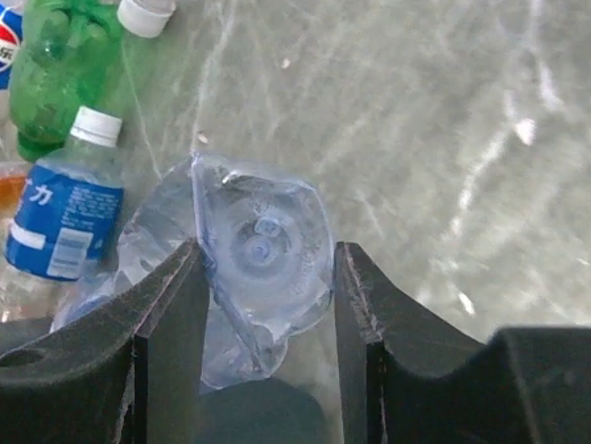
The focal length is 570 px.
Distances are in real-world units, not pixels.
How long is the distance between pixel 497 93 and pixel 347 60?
7.9 cm

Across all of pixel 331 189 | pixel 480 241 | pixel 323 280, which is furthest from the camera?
pixel 331 189

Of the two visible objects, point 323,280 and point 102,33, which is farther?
point 102,33

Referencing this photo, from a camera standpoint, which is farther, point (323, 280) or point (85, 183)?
point (85, 183)

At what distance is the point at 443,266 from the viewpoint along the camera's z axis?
247mm

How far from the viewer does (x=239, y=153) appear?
0.327m

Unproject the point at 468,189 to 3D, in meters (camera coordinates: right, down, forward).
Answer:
(0.073, -0.014, 0.238)

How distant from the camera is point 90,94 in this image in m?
0.392

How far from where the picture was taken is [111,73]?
38.9cm

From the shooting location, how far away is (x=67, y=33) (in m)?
0.347

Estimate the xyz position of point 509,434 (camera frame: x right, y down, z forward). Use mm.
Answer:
(14, 14, 39)

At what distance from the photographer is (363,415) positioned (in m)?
0.088

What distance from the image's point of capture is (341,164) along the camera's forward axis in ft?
0.924

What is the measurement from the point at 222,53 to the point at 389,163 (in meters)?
0.134

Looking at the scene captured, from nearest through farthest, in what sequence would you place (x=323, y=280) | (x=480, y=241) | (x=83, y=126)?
(x=323, y=280) < (x=480, y=241) < (x=83, y=126)

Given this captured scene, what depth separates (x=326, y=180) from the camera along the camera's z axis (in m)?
0.288

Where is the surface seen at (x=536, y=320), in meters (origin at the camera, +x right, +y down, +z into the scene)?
(0.093, 0.038, 0.223)

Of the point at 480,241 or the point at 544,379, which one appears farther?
the point at 480,241

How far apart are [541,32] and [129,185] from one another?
28.5 centimetres

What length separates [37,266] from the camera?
1.228 feet

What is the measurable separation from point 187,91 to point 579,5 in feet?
0.755

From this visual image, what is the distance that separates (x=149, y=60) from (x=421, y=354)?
35.2 cm

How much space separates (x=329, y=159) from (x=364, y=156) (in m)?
0.021
